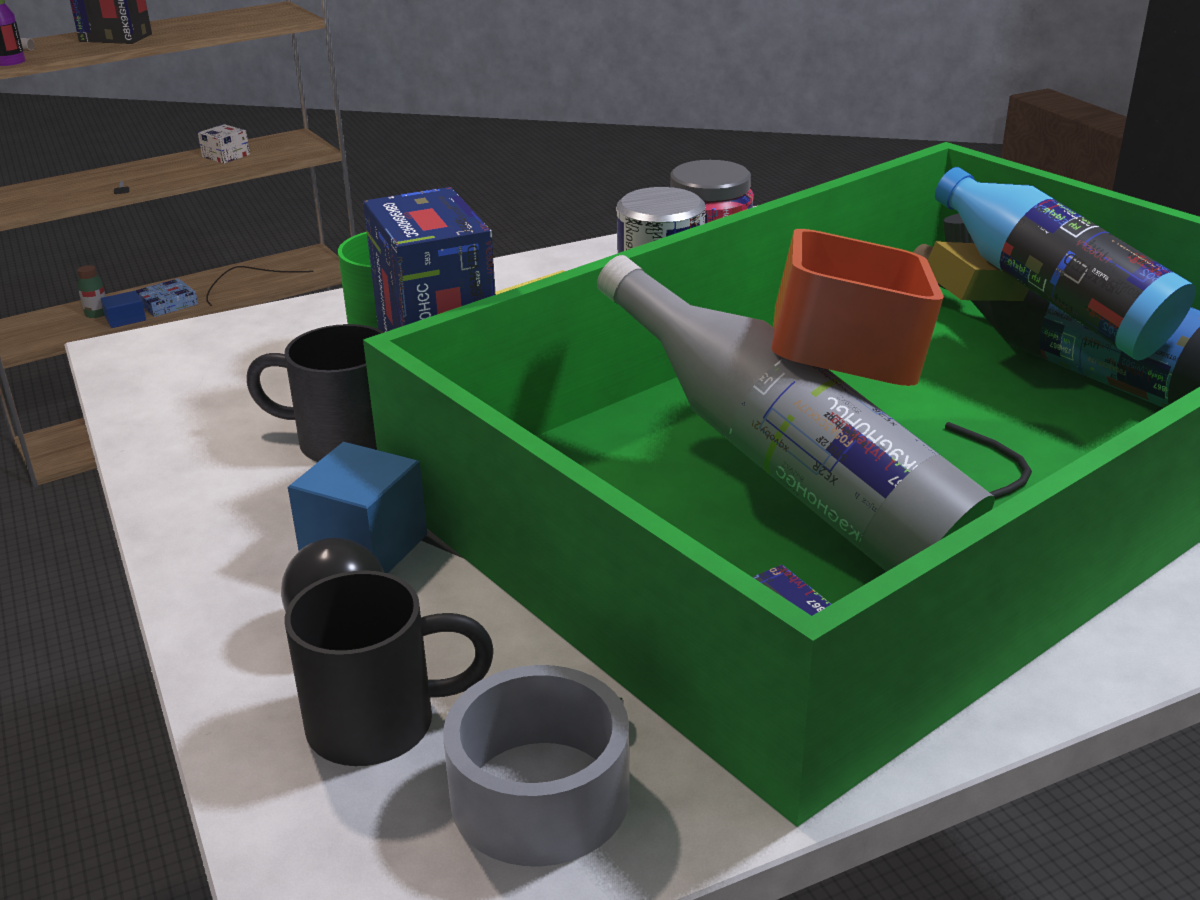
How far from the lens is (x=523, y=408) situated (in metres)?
0.956

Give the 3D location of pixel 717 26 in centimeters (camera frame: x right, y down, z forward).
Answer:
(34.4, -123.9, 381.8)

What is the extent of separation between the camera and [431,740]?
2.327 feet

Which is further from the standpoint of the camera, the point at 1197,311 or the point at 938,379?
the point at 938,379

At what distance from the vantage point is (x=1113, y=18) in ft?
11.717

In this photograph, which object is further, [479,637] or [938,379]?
[938,379]

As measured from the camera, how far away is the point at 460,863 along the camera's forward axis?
63.7 centimetres

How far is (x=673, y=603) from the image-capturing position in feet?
2.198

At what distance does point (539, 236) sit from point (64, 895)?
6.833ft

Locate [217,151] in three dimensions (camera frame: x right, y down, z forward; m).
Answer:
(-0.680, -0.531, 2.322)

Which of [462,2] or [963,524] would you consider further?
[462,2]

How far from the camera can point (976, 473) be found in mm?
920

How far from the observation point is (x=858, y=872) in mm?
1560

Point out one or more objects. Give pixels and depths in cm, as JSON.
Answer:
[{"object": "mug", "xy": [376, 680], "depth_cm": 66.7}, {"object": "bottle", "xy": [1071, 262], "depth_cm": 92.9}]

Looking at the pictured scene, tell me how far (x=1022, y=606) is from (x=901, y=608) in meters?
0.123

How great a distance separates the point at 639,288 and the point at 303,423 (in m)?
0.265

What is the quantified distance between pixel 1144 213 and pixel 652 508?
0.477 m

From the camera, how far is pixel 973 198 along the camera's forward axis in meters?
0.992
